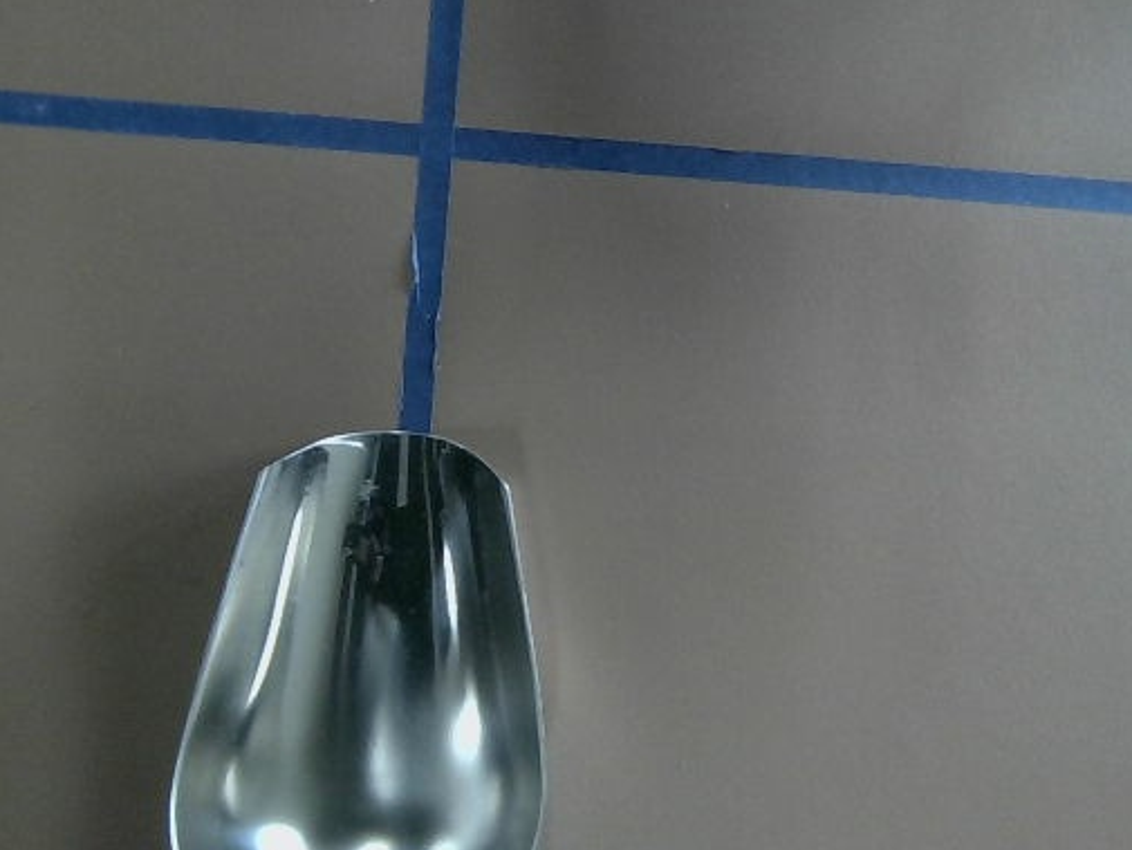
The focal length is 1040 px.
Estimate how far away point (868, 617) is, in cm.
32.5
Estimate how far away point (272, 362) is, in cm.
31.5
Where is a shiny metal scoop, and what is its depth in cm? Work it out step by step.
Location: (357, 795)
Endpoints: (196, 695), (536, 695)
Apparent size = 536 - 196 = 340 px
Real size ~ 9.3 cm
Distance from the camera = focal length * real size / apparent size = 1040 * 9.3 / 340 = 28.4 cm
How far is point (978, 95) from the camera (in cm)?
33.0
